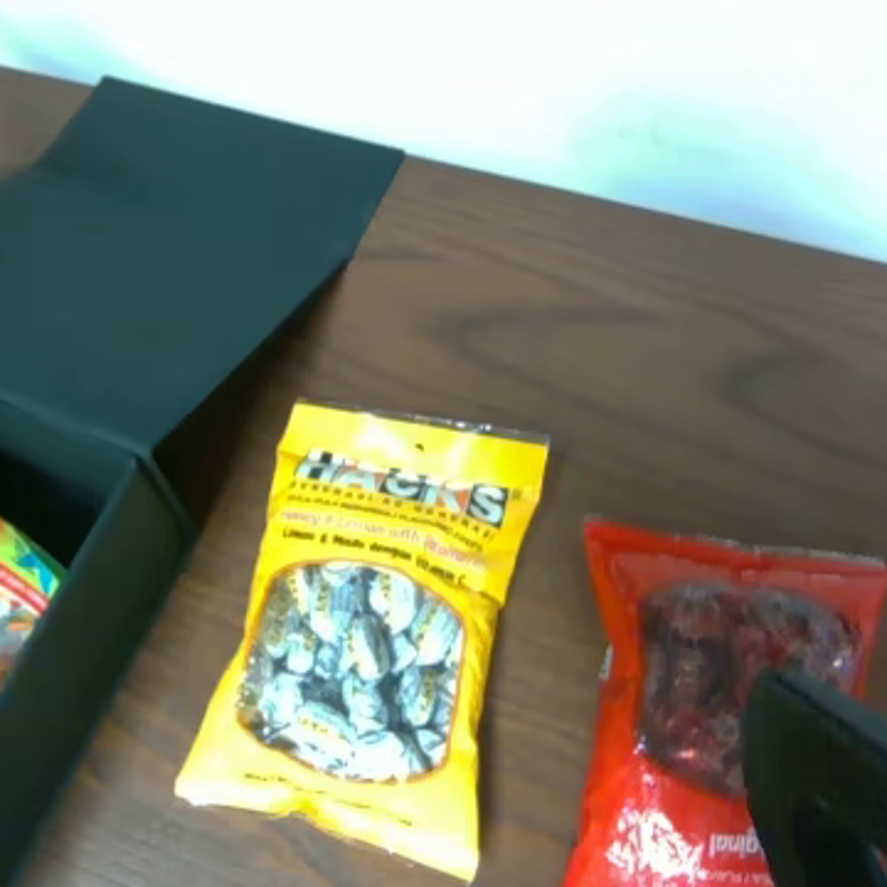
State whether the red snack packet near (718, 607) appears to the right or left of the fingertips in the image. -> right
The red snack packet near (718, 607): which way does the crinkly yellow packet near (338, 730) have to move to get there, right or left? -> right
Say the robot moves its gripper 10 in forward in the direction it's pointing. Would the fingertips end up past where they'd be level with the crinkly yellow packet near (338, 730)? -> Yep
